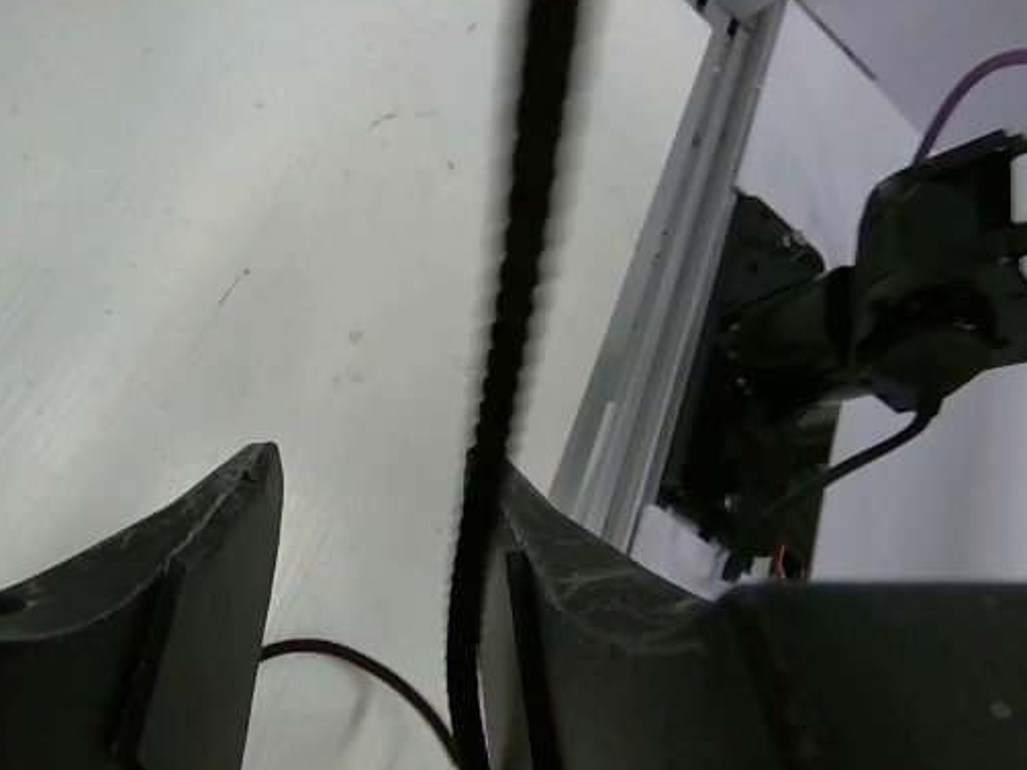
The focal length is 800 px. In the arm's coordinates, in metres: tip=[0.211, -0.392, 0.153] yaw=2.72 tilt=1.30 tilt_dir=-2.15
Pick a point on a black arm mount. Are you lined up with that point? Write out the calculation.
Black arm mount: pixel (934, 305)
Going straight down, the gripper lands at: (181, 555)
Gap right in the picture ≈ 0.245 m
Gap up in the picture ≈ 0.096 m
Picture right, in the arm's axes = (cos(yaw), sin(yaw)) = (cos(2.72), sin(2.72)) = (-0.912, 0.409)
Picture up, in the arm's axes = (-sin(yaw), cos(yaw)) = (-0.409, -0.912)
Move = gap right × picture right + gap up × picture up = 0.245 × (-0.912, 0.409) + 0.096 × (-0.409, -0.912) = (-0.263, 0.013) m
Goal = tip + move = (0.211, -0.392) + (-0.263, 0.013) = (-0.052, -0.379) m
Length of the move = √((-0.263)² + 0.013²) = 0.263 m
Lined up (within 0.02 m)? 0.263 ≥ 0.02, so no
